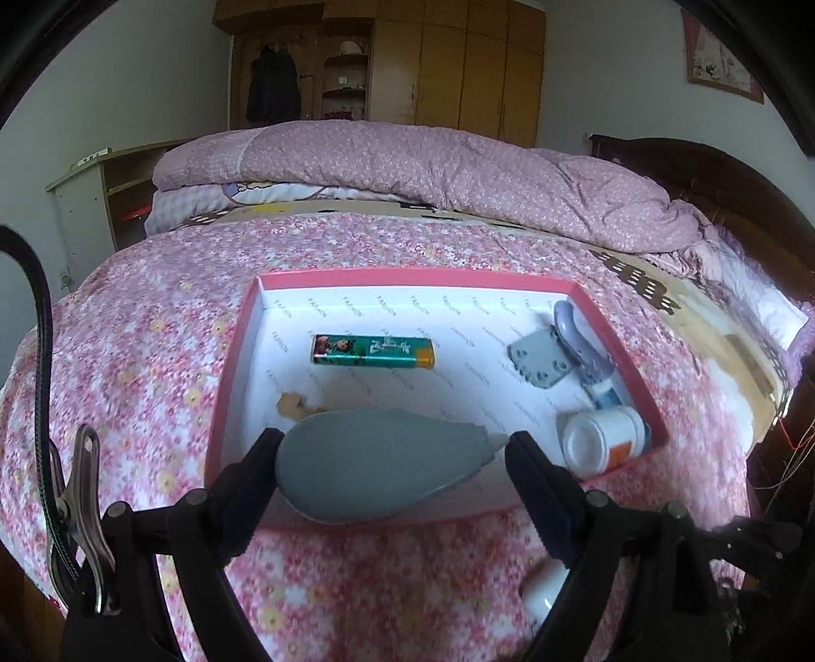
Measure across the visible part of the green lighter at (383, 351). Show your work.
Real size ≈ 8.0 cm
Opposite edges: (312, 350), (434, 353)
Size in pixels = sqrt((434 - 312)^2 + (353 - 350)^2) = 122 px
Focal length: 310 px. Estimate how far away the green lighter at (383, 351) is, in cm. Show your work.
Depth = focal length * real size / size in pixels = 310 * 8.0 / 122 = 20.3 cm
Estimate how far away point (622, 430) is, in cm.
14.2
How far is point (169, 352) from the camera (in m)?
0.197
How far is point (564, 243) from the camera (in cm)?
50.9
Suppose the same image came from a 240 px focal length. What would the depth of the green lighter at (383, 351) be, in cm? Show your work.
Depth = focal length * real size / size in pixels = 240 * 8.0 / 122 = 15.7 cm
